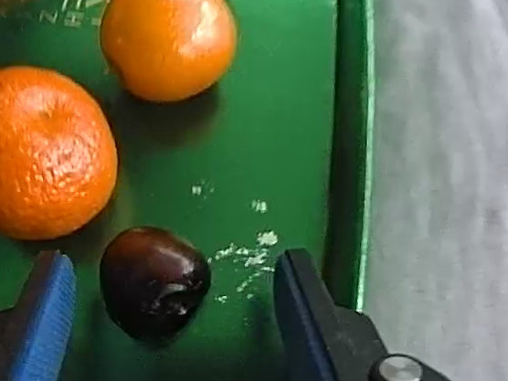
If this photo were placed immediately to the left of another photo, would the dark plum be closer to the join than to this photo's outer edge?
no
For a person standing where the camera is and facing the same way, which hand, left or right, is farther from the dark plum?
right
Measured horizontally, which side edge of the photo is a shorter distance from the biggest orange near (30,152): left or right?
left
